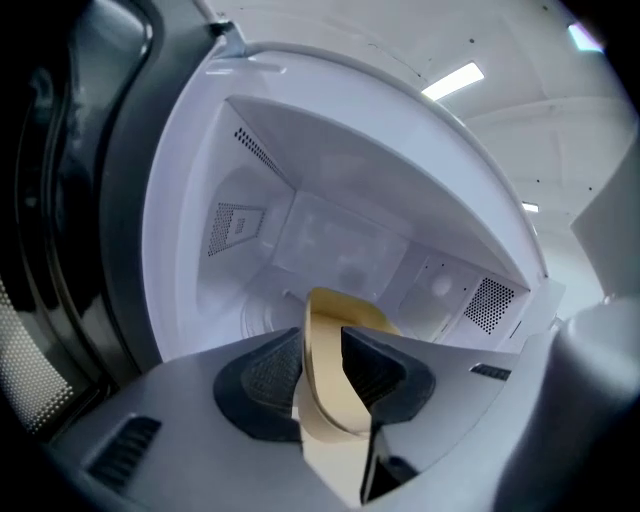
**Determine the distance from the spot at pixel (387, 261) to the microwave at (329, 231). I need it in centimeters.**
14.7 centimetres

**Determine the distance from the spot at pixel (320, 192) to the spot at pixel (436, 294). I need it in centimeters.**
25.0 centimetres

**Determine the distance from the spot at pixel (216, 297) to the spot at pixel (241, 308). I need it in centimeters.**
3.8 centimetres

